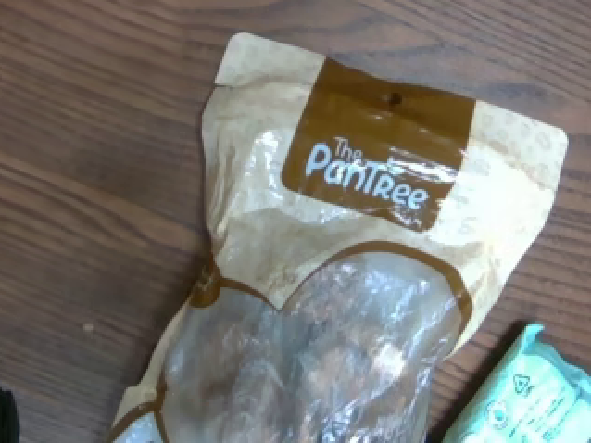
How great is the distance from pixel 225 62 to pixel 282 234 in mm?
84

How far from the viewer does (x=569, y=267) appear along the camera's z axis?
291 mm

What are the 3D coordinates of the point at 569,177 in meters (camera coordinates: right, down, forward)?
(0.132, -0.021, 0.286)

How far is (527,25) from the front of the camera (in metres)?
0.278

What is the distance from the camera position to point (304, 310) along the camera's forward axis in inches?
9.63

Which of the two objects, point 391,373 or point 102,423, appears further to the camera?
point 102,423

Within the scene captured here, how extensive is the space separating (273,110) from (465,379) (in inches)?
6.23

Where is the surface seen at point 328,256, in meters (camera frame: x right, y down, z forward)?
(0.014, 0.014, 0.246)

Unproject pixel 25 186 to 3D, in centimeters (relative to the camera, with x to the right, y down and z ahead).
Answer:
(-12.1, -1.6, 26.9)

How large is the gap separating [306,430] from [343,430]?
0.052 ft

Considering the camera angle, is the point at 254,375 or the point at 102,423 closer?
the point at 254,375

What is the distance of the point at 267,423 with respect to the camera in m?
0.248

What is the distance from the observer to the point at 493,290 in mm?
267

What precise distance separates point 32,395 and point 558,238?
257 millimetres

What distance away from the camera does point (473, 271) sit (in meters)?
0.262

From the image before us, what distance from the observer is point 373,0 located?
272mm

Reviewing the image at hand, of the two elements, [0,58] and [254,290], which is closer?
[254,290]

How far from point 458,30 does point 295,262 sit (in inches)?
5.26

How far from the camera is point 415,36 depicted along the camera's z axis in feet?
0.902

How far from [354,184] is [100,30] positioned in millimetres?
132

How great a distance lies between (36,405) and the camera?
27.8 centimetres
